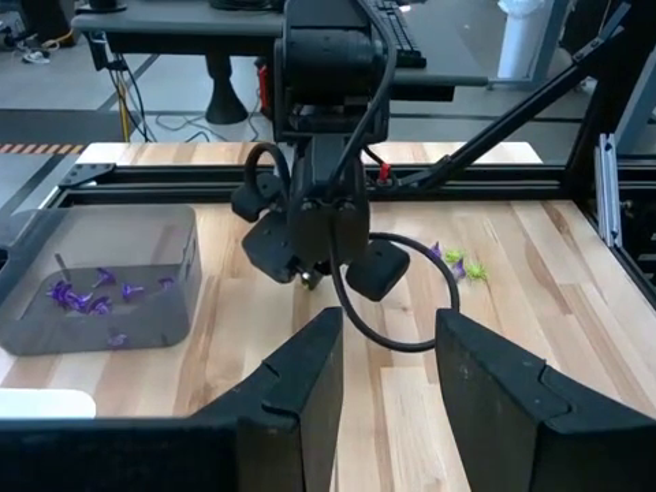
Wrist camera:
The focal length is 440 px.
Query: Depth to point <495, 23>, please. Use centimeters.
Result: About 360.8 centimeters.
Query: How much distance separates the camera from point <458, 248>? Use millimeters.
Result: About 557 millimeters from the camera.
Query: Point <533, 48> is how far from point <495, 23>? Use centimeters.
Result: I'd say 68.5 centimeters.
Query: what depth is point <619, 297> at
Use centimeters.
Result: The depth is 48.8 centimeters.
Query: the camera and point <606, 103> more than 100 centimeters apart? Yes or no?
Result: No.
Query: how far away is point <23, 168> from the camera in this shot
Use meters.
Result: Point <23, 168> sits about 2.322 meters away.
